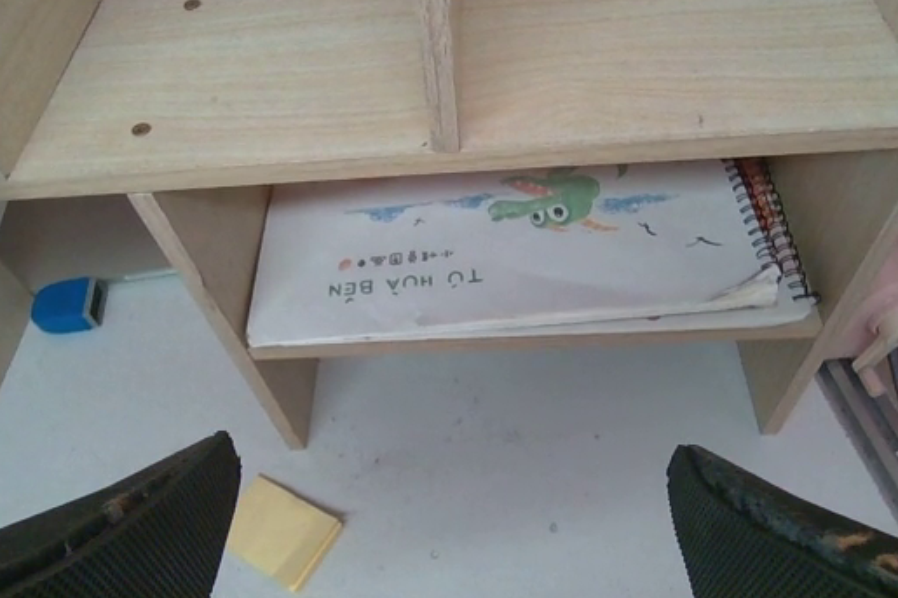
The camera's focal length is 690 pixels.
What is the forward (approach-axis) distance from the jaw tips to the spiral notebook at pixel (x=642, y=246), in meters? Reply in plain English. Along where the gripper points, the separation between its tips and the spiral notebook at pixel (x=642, y=246) is 0.212 m.
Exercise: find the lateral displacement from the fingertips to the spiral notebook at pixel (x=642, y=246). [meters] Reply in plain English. Taken left-right from the claw, the spiral notebook at pixel (x=642, y=246) is located 0.098 m right.
